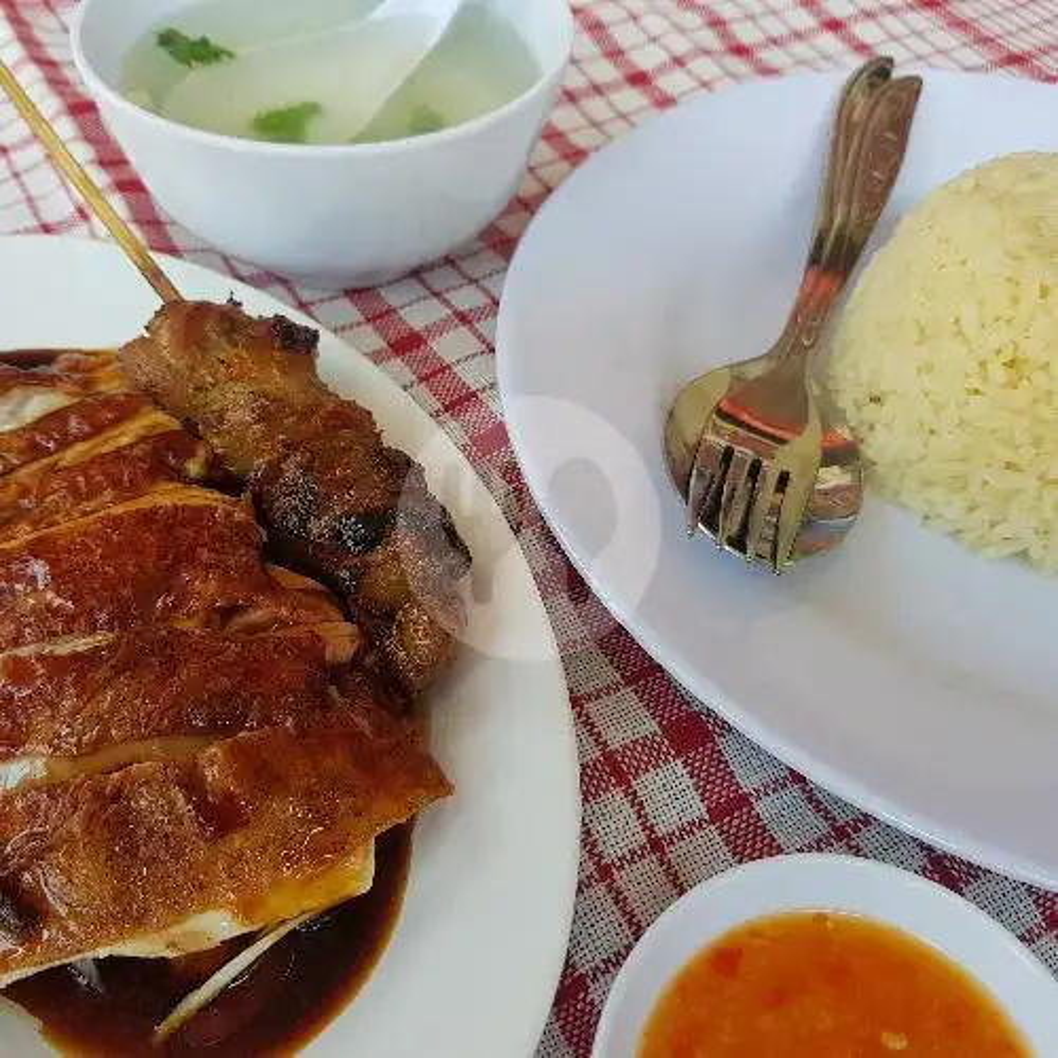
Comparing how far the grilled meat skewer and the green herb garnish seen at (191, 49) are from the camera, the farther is the green herb garnish.
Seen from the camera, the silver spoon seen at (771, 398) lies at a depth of 0.529m.
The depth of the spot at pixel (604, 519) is 0.485m.
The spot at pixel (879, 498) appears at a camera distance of 0.543m.
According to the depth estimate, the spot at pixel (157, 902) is 0.393m from the camera.
